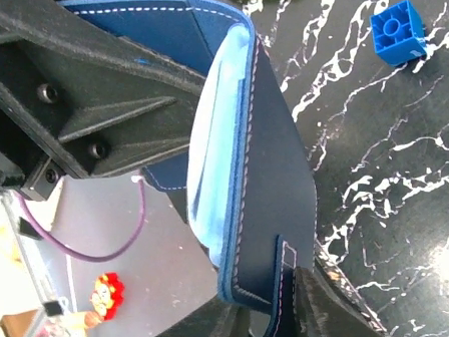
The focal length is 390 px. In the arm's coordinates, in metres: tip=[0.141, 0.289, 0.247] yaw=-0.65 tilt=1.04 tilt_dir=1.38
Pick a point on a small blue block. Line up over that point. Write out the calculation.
Small blue block: at (398, 28)
Where the gripper would land: (437, 250)
Error right in the image: about -0.017 m
Error up in the image: about 0.176 m
Image right, in the arm's axes = (cos(yaw), sin(yaw)) = (cos(-0.65), sin(-0.65)) = (0.796, -0.605)
Image up, in the arm's axes = (-sin(yaw), cos(yaw)) = (0.605, 0.796)
Move = error right * image right + error up * image up = -0.017 * (0.796, -0.605) + 0.176 * (0.605, 0.796) = (0.093, 0.150) m
Goal = tip + move = (0.141, 0.289) + (0.093, 0.150) = (0.234, 0.439) m
Distance to move = sqrt(0.093^2 + 0.150^2) = 0.176 m
Already lined up (within 0.02 m)? 0.176 >= 0.02, so no
